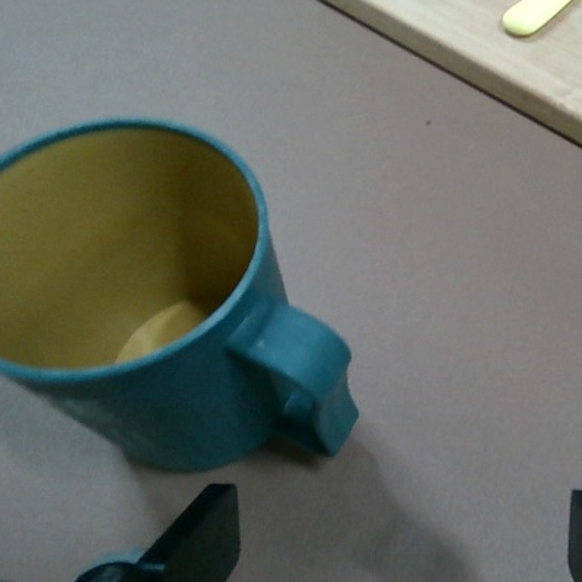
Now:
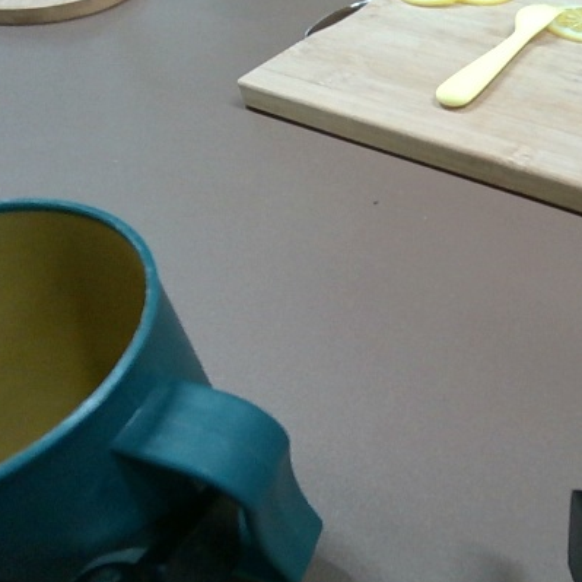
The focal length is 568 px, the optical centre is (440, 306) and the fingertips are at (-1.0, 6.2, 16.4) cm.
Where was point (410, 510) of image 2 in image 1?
[420, 405]
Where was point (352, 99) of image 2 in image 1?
[420, 10]
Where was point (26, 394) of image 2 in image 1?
[133, 271]
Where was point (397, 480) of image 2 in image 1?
[413, 379]
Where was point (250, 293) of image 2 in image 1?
[305, 195]
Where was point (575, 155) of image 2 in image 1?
out of view
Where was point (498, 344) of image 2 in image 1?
[518, 278]
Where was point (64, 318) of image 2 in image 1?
[167, 214]
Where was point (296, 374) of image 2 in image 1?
[339, 276]
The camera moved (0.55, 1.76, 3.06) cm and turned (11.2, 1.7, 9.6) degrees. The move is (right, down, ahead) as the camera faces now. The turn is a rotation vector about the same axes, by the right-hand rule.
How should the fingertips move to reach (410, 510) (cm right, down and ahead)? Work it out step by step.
Same point in image 1: (420, 405)
Lens distortion: small
Without the rotation = (420, 405) rotated by (-11.2, -1.7, -9.6) degrees = (429, 528)
Shift in x = 429 - 410 = 19 px
Pixels from centre = 429 - 440 = -11 px
Depth = (focal length · move right - pixels from centre · move ahead) / shift = (568 · 0.55 - (-11) · 3.06) / 19 = (312.4 - (-33.66)) / 19 = 346.06 / 19 = 18.2 cm
Right of the camera = (x - centre x) · depth / focal length = (410 - 440) · 18.2 / 568 = -1.0 cm
Down from the camera = (y - centre y) · depth / focal length = (510 - 306) · 18.2 / 568 = 6.5 cm
Offset = (right, down, depth) - fingertips = (-1.0, 6.5, 18.2) - (-1.0, 6.2, 16.4) = (0.0, 0.3, 1.8) cm
Between the fingers? no
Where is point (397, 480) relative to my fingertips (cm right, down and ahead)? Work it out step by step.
Same point in image 1: (413, 379)
Lens distortion: small
Without the rotation = (413, 379) rotated by (-11.2, -1.7, -9.6) degrees = (417, 501)
Shift in y = 501 - 480 = 21 px
Pixels from centre = 501 - 306 = 195 px
Depth = (focal length · move down - pixels from centre · move ahead) / shift = (568 · 1.76 - 195 · 3.06) / 21 = (999.68 - 596.7) / 21 = 402.98 / 21 = 19.2 cm
Right of the camera = (x - centre x) · depth / focal length = (397 - 440) · 19.2 / 568 = -1.5 cm
Down from the camera = (y - centre y) · depth / focal length = (480 - 306) · 19.2 / 568 = 5.9 cm
Offset = (right, down, depth) - fingertips = (-1.5, 5.9, 19.2) - (-1.0, 6.2, 16.4) = (-0.5, -0.3, 2.8) cm
Between the fingers? no
